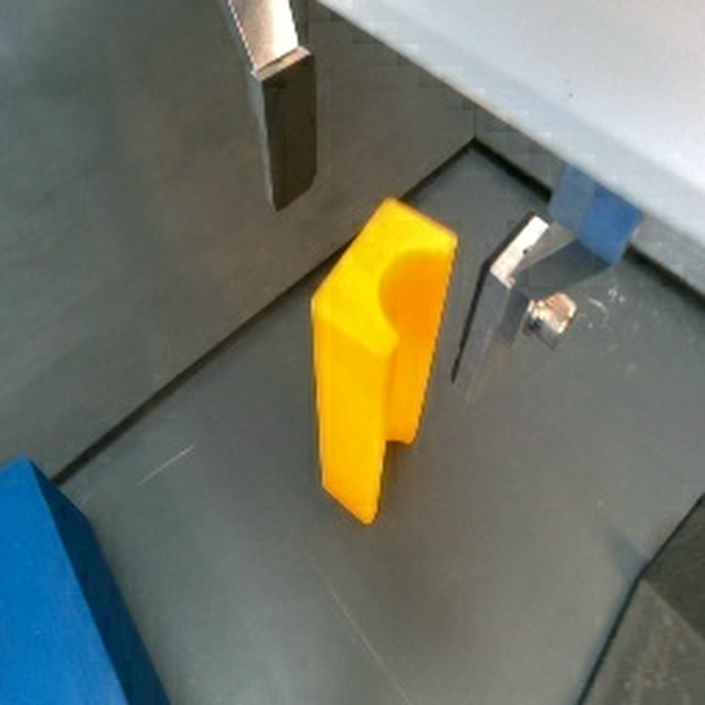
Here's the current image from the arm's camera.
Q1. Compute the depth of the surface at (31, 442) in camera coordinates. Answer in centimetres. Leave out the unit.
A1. 20.0

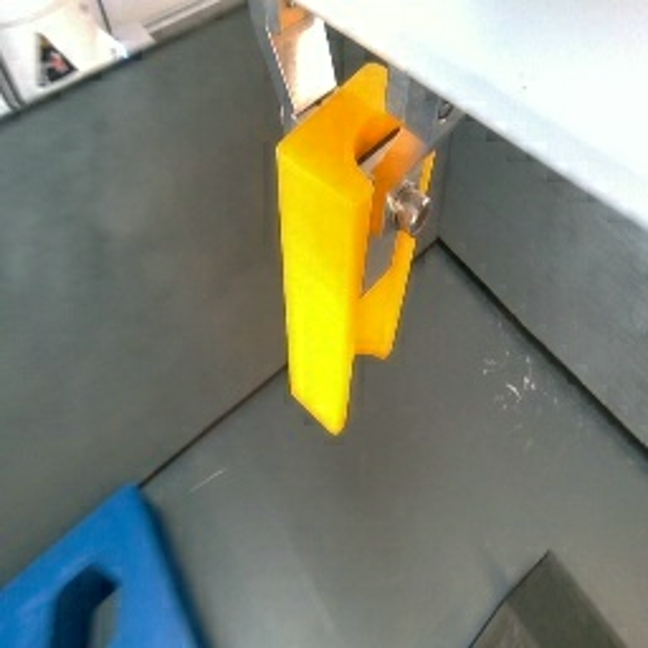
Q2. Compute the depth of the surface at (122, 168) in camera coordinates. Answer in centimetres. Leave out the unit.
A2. 28.3

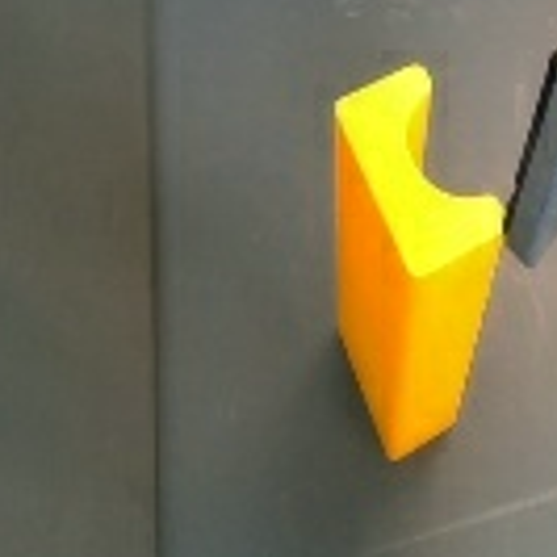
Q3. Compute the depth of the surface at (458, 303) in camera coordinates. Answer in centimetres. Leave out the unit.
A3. 17.8

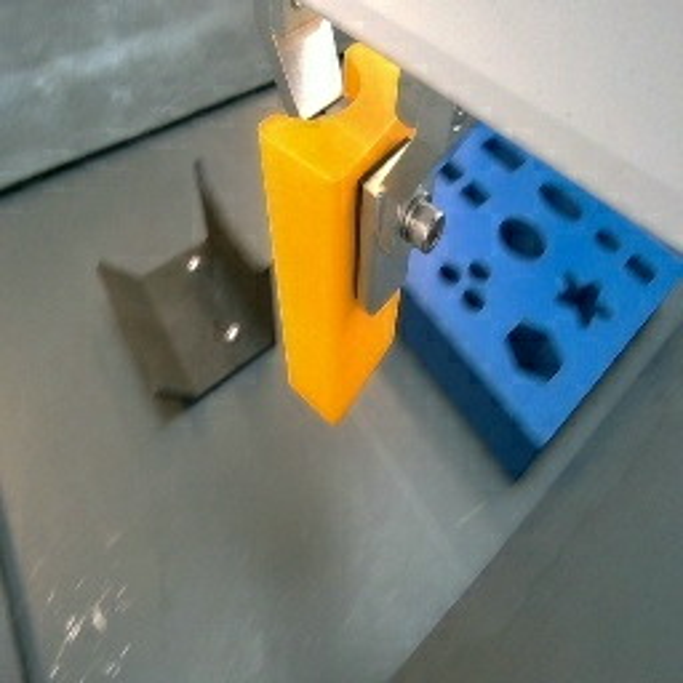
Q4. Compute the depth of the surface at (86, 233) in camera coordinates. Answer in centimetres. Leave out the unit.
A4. 42.3

